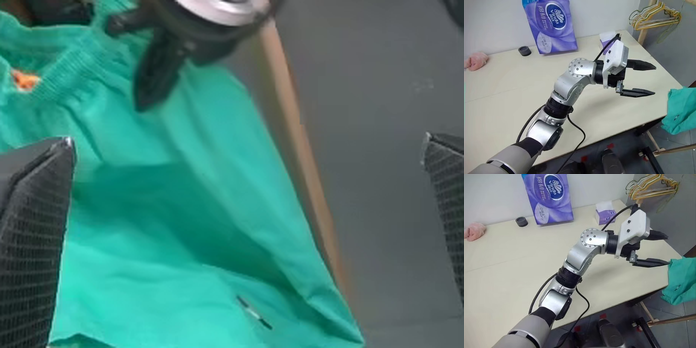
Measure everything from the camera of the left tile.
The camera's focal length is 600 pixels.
Prompt: What distance is the shorts @ (158,222) from the camera at?
A) 45.2 cm
B) 93.8 cm
Response: A

Prompt: Let me check the distance from point (456,216) to the shorts @ (158,222).
A) 78.6 cm
B) 36.4 cm
Response: B

Prompt: Is point (253,228) less than 30 cm out from the lens?
A) Yes
B) No
Response: B

Prompt: Please compute the straight-line distance between point (66,207) and point (253,228).
A) 32.5 cm
B) 75.9 cm
C) 115.9 cm
D) 49.7 cm
Response: A

Prompt: How far does point (145,183) lie from the point of view of this shot?
A) 43.0 cm
B) 19.7 cm
C) 29.1 cm
D) 63.5 cm
Response: A

Prompt: Work out how far point (218,286) is from the camera's viewpoint.
A) 42.5 cm
B) 60.8 cm
Response: A

